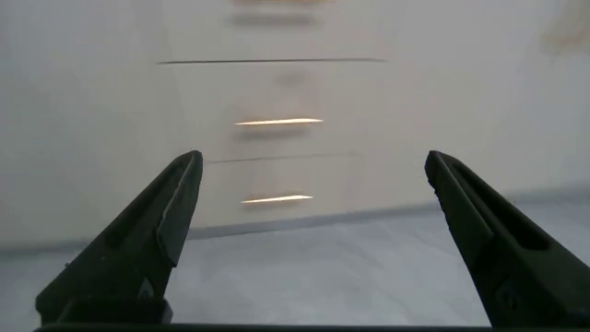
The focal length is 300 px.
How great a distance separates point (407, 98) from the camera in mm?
680

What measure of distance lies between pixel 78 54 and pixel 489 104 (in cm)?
87.8

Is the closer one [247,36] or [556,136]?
[247,36]

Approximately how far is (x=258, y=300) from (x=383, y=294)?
1.028 ft

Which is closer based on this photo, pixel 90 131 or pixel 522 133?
pixel 90 131

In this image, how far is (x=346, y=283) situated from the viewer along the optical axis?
777 millimetres

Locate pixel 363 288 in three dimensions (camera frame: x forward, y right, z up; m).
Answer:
(0.765, 0.181, -0.314)

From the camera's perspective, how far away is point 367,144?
748 millimetres

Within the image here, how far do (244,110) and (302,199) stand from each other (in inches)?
12.88

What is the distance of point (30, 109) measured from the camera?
0.532 metres

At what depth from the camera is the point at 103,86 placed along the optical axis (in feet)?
1.737

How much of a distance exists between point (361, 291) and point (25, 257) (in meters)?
0.882

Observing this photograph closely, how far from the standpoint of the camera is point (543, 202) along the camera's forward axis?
3.507ft

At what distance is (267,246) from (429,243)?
0.479m

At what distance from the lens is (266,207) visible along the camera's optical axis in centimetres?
83.0

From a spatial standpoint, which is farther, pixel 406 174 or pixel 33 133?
pixel 406 174

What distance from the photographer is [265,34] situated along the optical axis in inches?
20.73

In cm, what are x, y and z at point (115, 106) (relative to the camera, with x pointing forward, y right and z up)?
(55.9, -33.1, 11.0)

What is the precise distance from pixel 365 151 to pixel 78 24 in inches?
24.58

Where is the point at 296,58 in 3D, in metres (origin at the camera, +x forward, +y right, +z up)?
(0.566, 0.007, 0.201)

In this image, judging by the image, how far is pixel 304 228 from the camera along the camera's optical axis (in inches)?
35.67
